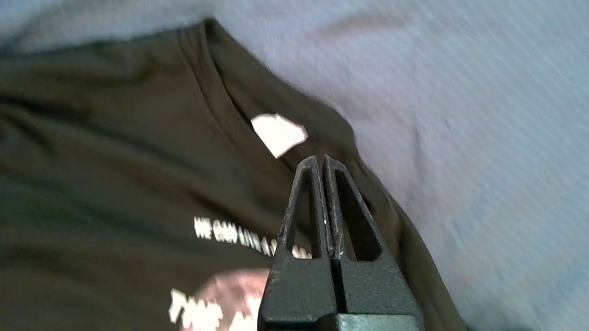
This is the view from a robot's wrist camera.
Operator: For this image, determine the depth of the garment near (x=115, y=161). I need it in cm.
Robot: 19.5
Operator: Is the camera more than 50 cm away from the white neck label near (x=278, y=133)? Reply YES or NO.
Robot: NO
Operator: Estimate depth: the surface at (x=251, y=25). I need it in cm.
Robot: 21.1
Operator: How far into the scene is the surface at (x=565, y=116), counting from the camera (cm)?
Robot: 23.2
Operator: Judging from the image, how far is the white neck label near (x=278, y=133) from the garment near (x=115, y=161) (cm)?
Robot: 11.1
